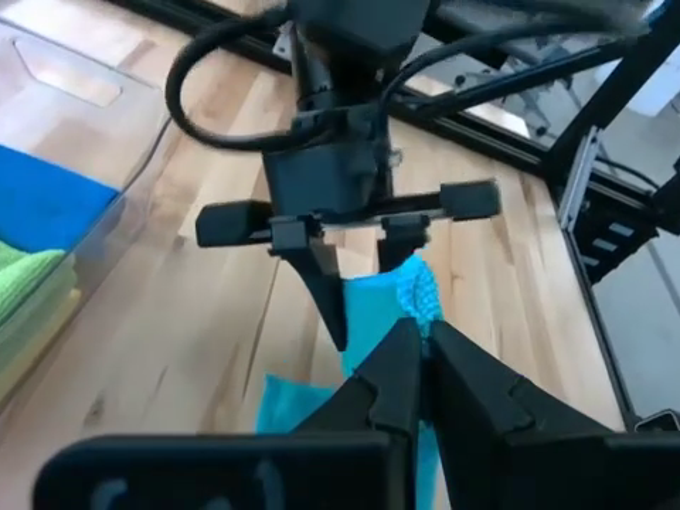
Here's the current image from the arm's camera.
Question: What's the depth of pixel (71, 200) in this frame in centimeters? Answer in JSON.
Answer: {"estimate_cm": 32.8}

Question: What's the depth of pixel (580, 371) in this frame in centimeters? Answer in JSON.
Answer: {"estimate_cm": 44.7}

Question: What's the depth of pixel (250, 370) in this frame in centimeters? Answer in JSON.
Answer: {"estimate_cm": 33.6}

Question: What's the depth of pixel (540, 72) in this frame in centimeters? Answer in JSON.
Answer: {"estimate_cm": 57.5}

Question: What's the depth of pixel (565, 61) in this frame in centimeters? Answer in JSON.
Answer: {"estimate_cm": 56.0}

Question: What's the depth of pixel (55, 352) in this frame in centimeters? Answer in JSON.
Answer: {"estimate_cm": 30.3}

